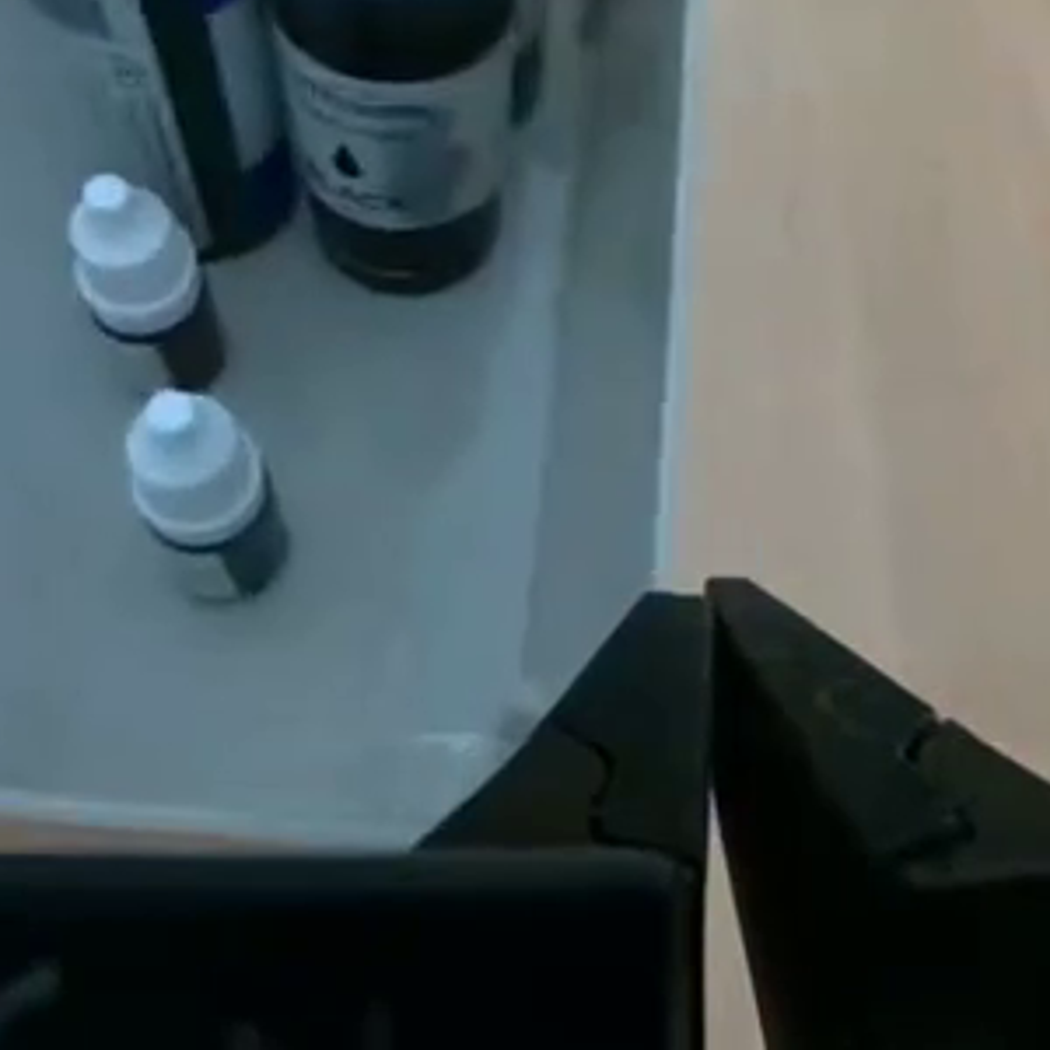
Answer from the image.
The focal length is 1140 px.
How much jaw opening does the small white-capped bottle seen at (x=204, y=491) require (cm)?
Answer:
1.7
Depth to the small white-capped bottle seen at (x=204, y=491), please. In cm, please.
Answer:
15.2
